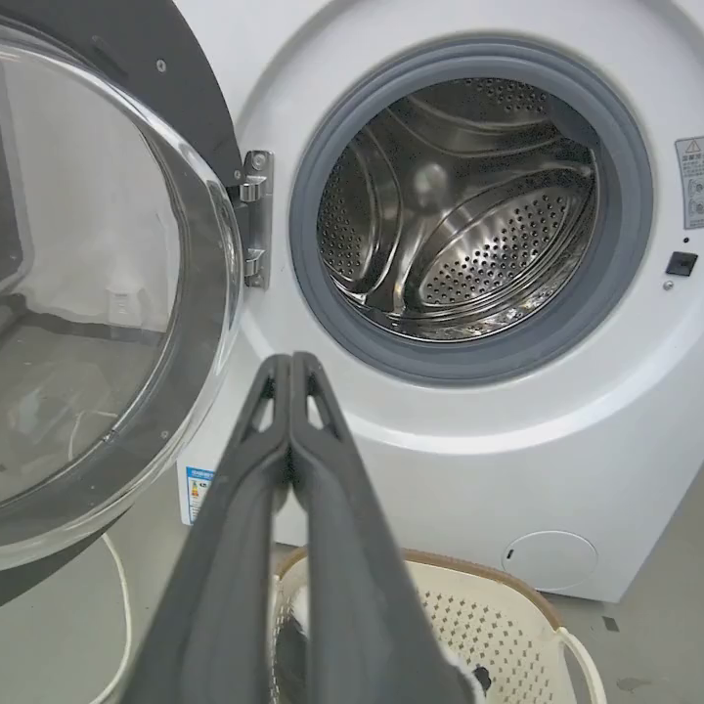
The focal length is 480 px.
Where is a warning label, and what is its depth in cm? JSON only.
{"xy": [691, 148], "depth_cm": 39.2}
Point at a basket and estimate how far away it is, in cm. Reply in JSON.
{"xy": [496, 622], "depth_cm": 51.8}
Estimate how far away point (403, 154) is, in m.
0.777
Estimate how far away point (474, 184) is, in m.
0.780
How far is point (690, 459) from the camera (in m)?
0.499
